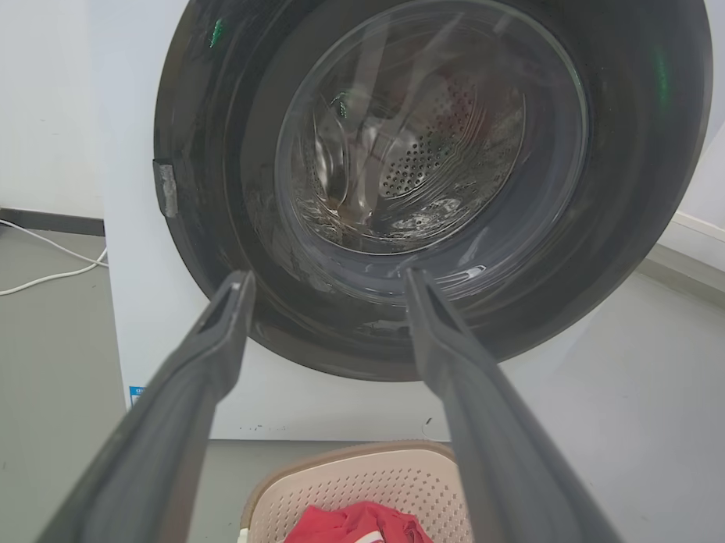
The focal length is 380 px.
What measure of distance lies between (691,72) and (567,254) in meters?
0.199

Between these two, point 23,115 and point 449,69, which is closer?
point 449,69

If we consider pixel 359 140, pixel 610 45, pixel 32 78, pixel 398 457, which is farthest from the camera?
pixel 32 78

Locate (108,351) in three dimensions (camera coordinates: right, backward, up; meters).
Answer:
(-0.493, -0.714, -0.156)

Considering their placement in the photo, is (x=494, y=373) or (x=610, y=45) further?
(x=610, y=45)

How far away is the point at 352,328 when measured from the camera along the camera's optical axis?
1.513ft

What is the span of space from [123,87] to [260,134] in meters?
0.116

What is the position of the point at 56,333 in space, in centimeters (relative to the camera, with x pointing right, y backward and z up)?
(-60.9, -72.0, -12.5)

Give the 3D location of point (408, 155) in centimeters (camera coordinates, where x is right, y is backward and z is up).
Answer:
(5.2, -42.7, 13.0)

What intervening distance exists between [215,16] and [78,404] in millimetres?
654

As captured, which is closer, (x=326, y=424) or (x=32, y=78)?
(x=326, y=424)

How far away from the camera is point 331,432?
0.626 metres

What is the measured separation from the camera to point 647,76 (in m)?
0.333

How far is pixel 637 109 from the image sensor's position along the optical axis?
13.84 inches

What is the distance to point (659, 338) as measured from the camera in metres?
1.201

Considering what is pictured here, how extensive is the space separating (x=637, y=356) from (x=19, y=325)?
1.502 meters

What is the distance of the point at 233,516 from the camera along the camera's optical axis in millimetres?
534

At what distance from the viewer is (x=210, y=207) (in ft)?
1.120

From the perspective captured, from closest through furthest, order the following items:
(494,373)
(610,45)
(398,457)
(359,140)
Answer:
(494,373) → (610,45) → (359,140) → (398,457)

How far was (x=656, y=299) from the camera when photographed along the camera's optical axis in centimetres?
143.0

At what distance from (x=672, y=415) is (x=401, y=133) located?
985 mm

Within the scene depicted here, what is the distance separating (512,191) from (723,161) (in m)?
1.493

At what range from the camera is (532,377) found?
0.617 meters
